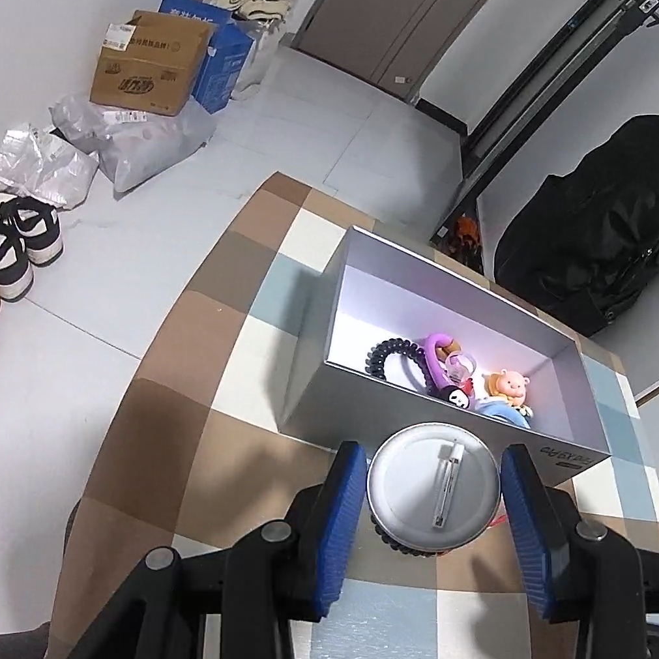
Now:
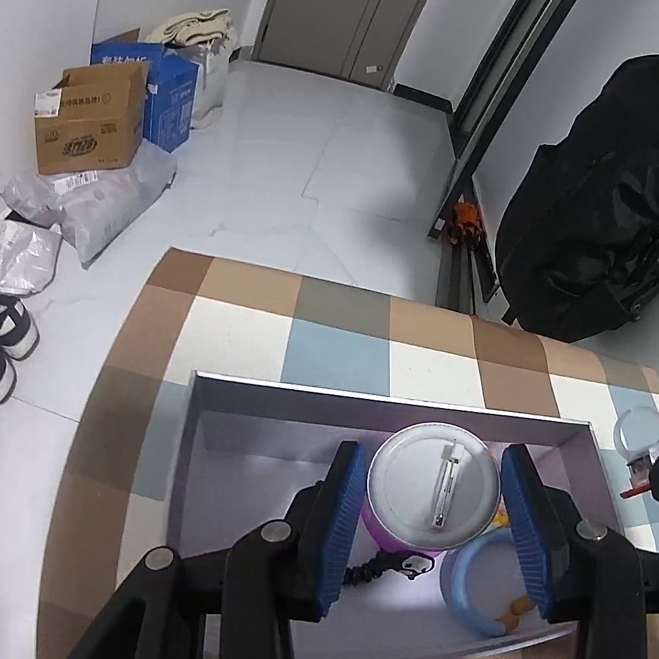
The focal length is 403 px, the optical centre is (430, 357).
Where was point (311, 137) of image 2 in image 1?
[337, 131]
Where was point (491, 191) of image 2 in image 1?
[492, 212]
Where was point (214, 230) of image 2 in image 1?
[241, 193]
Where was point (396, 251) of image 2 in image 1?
hidden
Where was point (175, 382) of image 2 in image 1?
[287, 255]
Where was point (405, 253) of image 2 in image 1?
hidden
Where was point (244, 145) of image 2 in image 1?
[276, 124]
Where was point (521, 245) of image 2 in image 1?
[521, 251]
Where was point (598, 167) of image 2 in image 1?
[596, 197]
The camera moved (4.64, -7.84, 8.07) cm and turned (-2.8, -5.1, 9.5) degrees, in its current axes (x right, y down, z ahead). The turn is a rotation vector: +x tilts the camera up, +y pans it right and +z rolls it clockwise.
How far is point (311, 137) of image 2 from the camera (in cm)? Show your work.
Match in image 1: (337, 131)
Lens distortion: too large to triangulate
Estimated depth ≈ 126.7 cm
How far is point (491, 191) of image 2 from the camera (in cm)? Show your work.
Match in image 1: (492, 212)
Lens distortion: too large to triangulate
Estimated depth ≈ 116.9 cm
